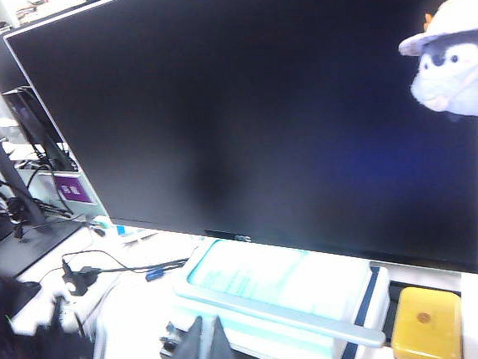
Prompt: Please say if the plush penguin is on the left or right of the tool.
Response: Right, I think.

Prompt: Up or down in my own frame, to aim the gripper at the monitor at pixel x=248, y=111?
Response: Shift down.

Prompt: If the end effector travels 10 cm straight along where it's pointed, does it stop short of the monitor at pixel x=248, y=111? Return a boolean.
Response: True

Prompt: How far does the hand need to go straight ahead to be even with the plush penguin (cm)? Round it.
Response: Around 16 cm forward.

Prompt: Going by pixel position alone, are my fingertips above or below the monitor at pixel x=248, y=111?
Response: The fingertips appear below the monitor at pixel x=248, y=111 in the image.

